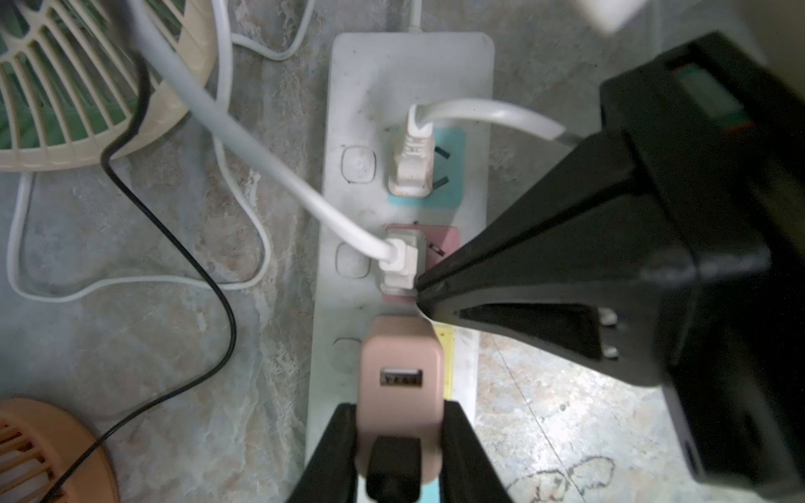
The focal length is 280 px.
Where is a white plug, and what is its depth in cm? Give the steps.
Pixel: (412, 172)
Edges: (395, 149), (434, 153)
Span in pixels = √((434 - 395)² + (153 - 149)²) = 39 px
Physical span ≈ 1.6 cm
Distance from the camera = focal length × physical span / span in pixels = 280 × 1.6 / 39 = 11.5 cm
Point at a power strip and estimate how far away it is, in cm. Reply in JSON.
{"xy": [390, 70], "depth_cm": 13.0}
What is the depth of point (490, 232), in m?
0.09
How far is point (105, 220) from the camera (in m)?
0.17
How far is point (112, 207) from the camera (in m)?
0.17
